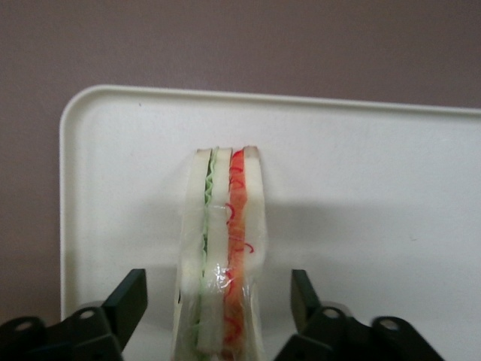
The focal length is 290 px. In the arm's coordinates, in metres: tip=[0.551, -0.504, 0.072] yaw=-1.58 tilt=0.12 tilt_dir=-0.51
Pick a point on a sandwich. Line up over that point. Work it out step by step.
Sandwich: pixel (226, 241)
Spot straight below the gripper: (220, 277)
Gap right in the image ≈ 0.003 m
Gap up in the image ≈ 0.020 m
Image right, in the arm's axes = (cos(yaw), sin(yaw)) = (cos(-1.58), sin(-1.58)) = (-0.009, -1.000)
Image up, in the arm's axes = (-sin(yaw), cos(yaw)) = (1.000, -0.009)
Move = gap right × image right + gap up × image up = 0.003 × (-0.009, -1.000) + 0.020 × (1.000, -0.009) = (0.020, -0.003) m
Goal = tip + move = (0.551, -0.504) + (0.020, -0.003) = (0.571, -0.507) m
Distance to move = √(0.020² + (-0.003)²) = 0.02022 m
Lined up to begin with (within 0.02 m)? 0.02022 ≥ 0.02, so no
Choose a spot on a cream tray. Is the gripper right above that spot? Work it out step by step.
Cream tray: pixel (376, 181)
Spot straight below the gripper: (220, 277)
Gap right in the image ≈ 0.126 m
Gap up in the image ≈ 0.049 m
Image right, in the arm's axes = (cos(yaw), sin(yaw)) = (cos(-1.58), sin(-1.58)) = (-0.009, -1.000)
Image up, in the arm's axes = (-sin(yaw), cos(yaw)) = (1.000, -0.009)
Move = gap right × image right + gap up × image up = 0.126 × (-0.009, -1.000) + 0.049 × (1.000, -0.009) = (0.048, -0.126) m
Goal = tip + move = (0.551, -0.504) + (0.048, -0.126) = (0.599, -0.630) m
Distance to move = √(0.048² + (-0.126)²) = 0.135 m
Lined up (within 0.02 m)? 0.135 ≥ 0.02, so no
